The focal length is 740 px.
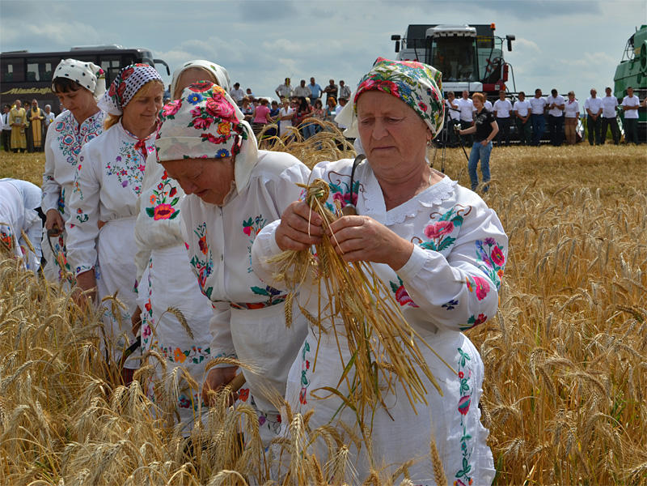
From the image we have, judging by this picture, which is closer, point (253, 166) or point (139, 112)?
point (253, 166)

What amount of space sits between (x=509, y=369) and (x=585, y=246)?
1.98m

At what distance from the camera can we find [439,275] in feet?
5.85

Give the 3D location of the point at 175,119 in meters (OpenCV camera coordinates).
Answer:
(-0.47, -0.40, 2.38)

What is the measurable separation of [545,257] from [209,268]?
6.81 ft

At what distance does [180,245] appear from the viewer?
3150 mm

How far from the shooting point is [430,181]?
2.10m

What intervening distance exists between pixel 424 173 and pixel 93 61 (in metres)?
29.7

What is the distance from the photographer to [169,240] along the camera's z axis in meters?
3.13

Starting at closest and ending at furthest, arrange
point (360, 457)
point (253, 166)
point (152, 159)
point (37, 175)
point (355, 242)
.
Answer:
point (355, 242) → point (360, 457) → point (253, 166) → point (152, 159) → point (37, 175)

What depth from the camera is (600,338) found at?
10.1ft

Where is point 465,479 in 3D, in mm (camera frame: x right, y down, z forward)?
(385, 641, 2010)

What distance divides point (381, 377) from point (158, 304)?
1.42 meters

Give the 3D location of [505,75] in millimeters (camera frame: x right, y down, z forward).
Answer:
(5529, -5063, 22484)

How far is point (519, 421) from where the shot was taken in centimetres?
274

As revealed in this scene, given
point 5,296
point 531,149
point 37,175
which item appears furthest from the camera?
point 531,149

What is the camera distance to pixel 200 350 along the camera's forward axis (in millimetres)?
3096

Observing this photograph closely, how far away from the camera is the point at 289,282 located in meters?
1.93

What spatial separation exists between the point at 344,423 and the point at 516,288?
2462 mm

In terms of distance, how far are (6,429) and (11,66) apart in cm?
3292

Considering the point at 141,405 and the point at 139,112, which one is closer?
the point at 141,405

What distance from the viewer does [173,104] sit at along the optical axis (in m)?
2.47

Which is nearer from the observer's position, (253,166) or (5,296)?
(253,166)
